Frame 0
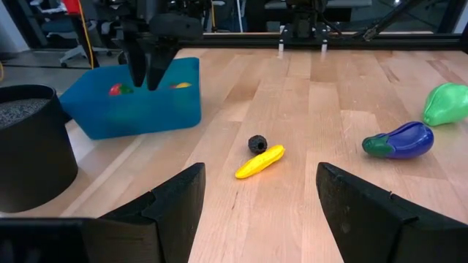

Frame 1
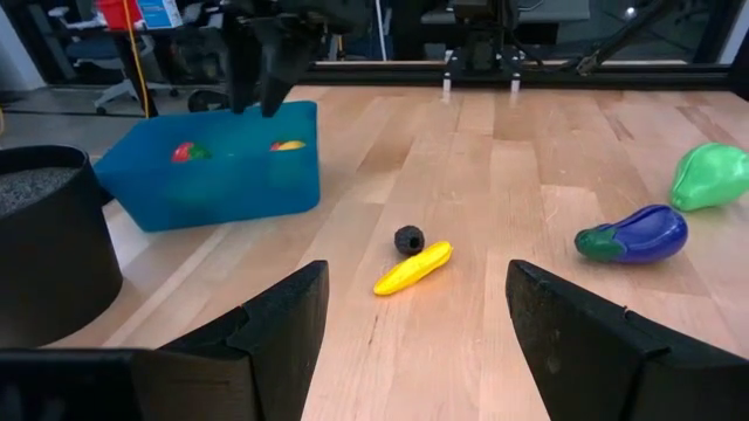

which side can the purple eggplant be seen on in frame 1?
right
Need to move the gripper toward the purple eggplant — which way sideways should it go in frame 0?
right
